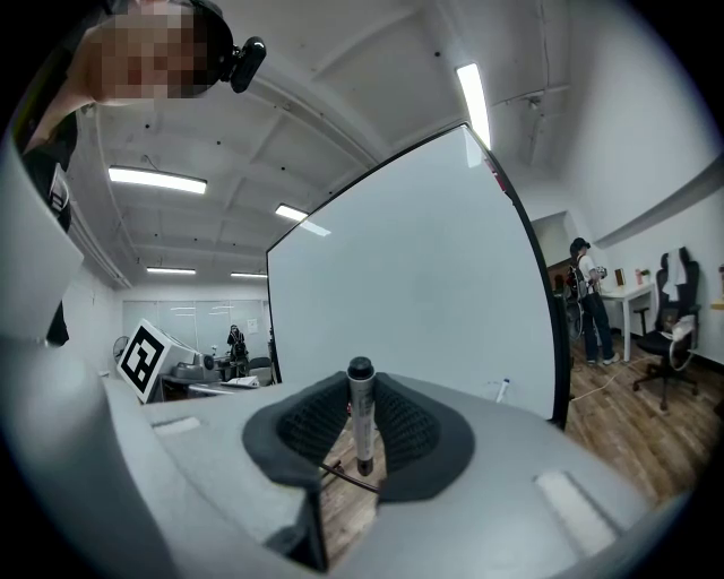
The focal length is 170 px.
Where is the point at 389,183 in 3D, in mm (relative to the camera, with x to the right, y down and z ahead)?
(94, -368, 545)

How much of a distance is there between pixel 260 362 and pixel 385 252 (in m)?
3.539

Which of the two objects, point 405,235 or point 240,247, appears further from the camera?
point 240,247

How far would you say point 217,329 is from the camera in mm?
3836

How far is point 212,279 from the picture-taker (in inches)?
164.81

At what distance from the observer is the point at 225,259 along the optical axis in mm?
4446

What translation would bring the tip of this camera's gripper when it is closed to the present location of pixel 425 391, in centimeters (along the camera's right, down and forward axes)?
(4.0, 0.2, -2.7)

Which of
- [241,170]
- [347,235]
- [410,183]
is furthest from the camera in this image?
[241,170]

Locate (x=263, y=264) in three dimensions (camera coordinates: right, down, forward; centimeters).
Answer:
(-338.0, -79.8, 526.1)

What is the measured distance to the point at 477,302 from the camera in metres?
0.386

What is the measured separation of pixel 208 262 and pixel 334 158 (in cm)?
485.3

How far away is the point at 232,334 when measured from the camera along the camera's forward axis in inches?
138.49

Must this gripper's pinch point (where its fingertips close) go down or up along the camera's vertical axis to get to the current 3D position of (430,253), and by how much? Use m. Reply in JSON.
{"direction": "up", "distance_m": 0.149}

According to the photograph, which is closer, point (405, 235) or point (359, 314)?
point (405, 235)

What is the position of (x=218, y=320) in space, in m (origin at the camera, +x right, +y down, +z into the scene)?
(-4.085, 0.937, 3.947)

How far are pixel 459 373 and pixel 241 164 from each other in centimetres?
357.1

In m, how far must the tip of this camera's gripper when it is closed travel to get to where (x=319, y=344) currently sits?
0.652

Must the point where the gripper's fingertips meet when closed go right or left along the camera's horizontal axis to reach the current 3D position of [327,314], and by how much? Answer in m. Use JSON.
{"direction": "left", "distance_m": 0.138}

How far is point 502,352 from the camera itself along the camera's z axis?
13.39 inches

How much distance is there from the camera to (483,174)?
372 millimetres

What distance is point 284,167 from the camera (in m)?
2.407

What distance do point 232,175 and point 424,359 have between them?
3684 millimetres

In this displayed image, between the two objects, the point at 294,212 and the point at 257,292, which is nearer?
the point at 294,212

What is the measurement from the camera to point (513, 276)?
1.108ft

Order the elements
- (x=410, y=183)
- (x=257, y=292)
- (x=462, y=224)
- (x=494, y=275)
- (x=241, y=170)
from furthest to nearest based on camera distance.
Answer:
(x=257, y=292) > (x=241, y=170) > (x=410, y=183) > (x=462, y=224) > (x=494, y=275)

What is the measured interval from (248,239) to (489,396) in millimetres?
5418

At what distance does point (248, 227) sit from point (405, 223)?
4.572 meters
